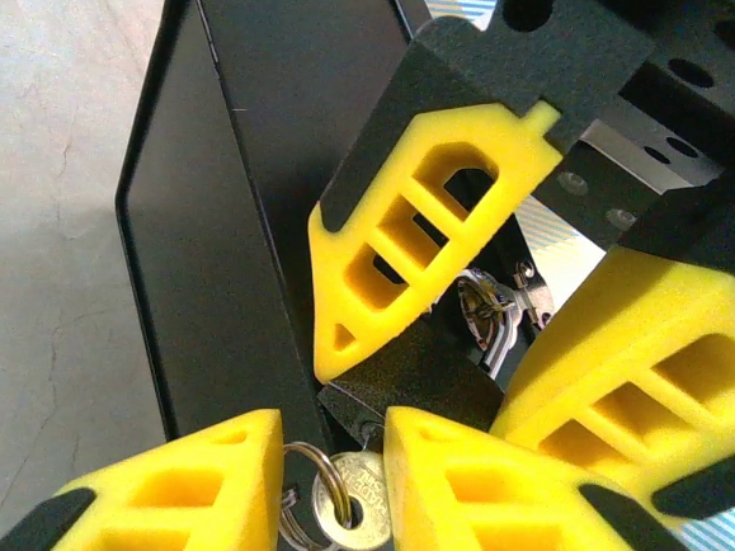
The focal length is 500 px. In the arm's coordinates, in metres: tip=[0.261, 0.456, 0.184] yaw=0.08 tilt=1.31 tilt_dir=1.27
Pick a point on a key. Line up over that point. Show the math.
Key: pixel (359, 512)
Where the gripper would land: (334, 436)
Gap right in the image: about 0.007 m
Gap up in the image: about -0.012 m
Image right, in the arm's axes = (cos(yaw), sin(yaw)) = (cos(0.08), sin(0.08)) = (0.997, 0.080)
Image up, in the arm's axes = (-sin(yaw), cos(yaw)) = (-0.080, 0.997)
Move = gap right * image right + gap up * image up = 0.007 * (0.997, 0.080) + (-0.012) * (-0.080, 0.997) = (0.008, -0.011) m
New position = tip + move = (0.261, 0.456) + (0.008, -0.011) = (0.269, 0.445) m
Length of the move = sqrt(0.008^2 + (-0.011)^2) = 0.014 m
Already lined up (within 0.02 m)? 0.014 < 0.02, so yes
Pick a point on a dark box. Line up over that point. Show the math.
Dark box: pixel (218, 196)
Where the gripper would land: (334, 436)
Gap right in the image: about -0.014 m
Gap up in the image: about 0.067 m
Image right, in the arm's axes = (cos(yaw), sin(yaw)) = (cos(0.08), sin(0.08)) = (0.997, 0.080)
Image up, in the arm's axes = (-sin(yaw), cos(yaw)) = (-0.080, 0.997)
Move = gap right * image right + gap up * image up = -0.014 * (0.997, 0.080) + 0.067 * (-0.080, 0.997) = (-0.019, 0.066) m
New position = tip + move = (0.261, 0.456) + (-0.019, 0.066) = (0.242, 0.522) m
Length of the move = sqrt((-0.019)^2 + 0.066^2) = 0.069 m
Already lined up (within 0.02 m)? 0.069 >= 0.02, so no
